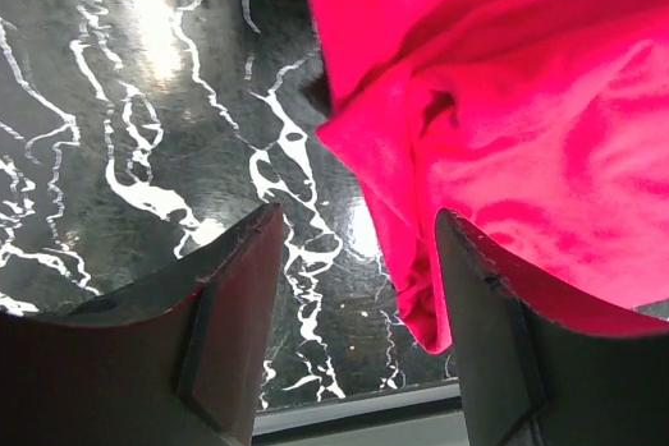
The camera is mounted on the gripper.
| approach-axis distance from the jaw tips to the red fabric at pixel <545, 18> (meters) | 0.06 |
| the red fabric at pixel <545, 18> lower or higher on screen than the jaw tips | higher |
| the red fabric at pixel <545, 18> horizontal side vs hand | right |
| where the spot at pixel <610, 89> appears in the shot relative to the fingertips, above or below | above |
